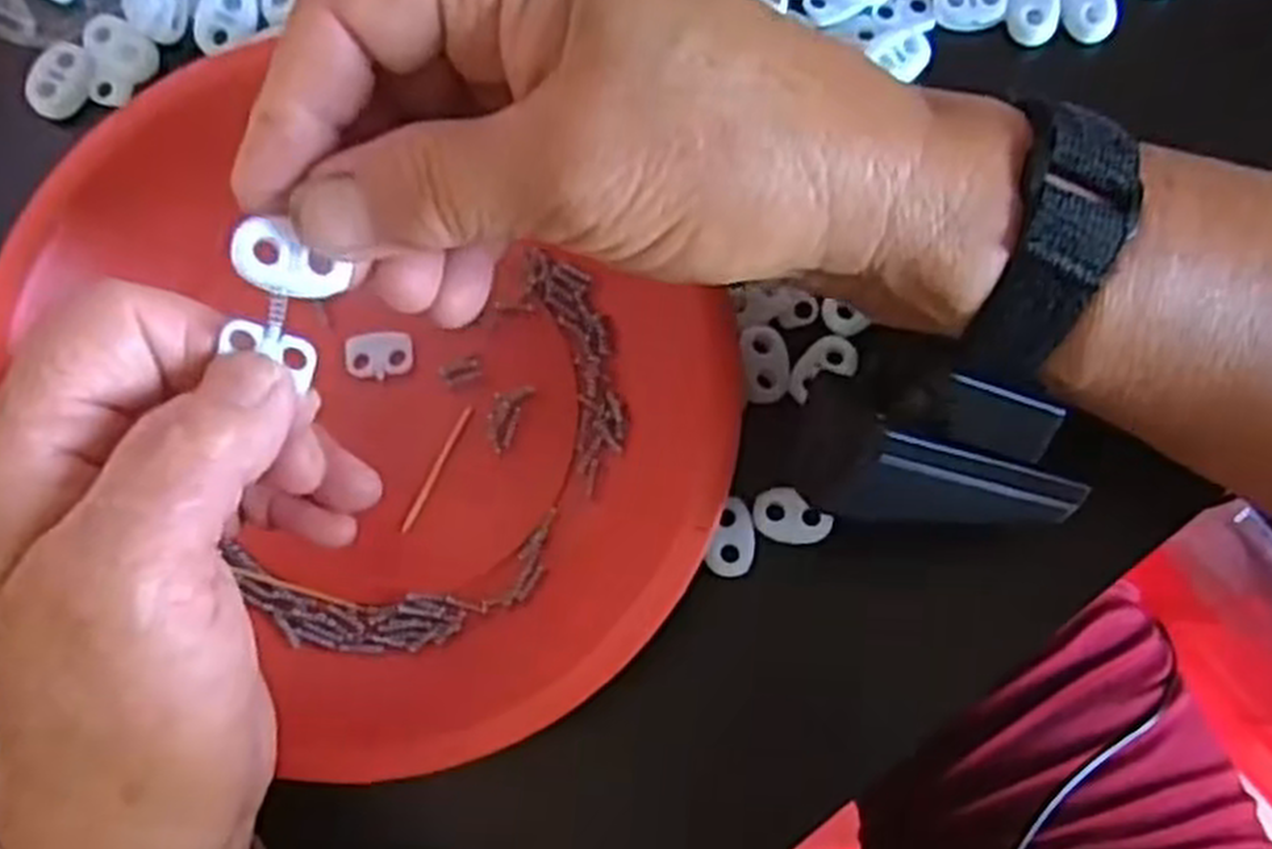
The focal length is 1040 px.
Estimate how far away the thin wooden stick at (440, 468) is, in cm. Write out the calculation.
Edges: (470, 406), (403, 533)
Actual size ≈ 4.1 cm
Apparent size = √((470 − 403)² + (533 − 406)²) = 144 px
Distance = focal length × actual size / apparent size = 1040 × 4.1 / 144 = 29.6 cm
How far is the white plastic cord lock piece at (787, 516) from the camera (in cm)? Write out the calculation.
Edges: (753, 520), (834, 520)
Actual size ≈ 2.3 cm
Apparent size = 834 − 753 = 81 px
Distance = focal length × actual size / apparent size = 1040 × 2.3 / 81 = 29.5 cm
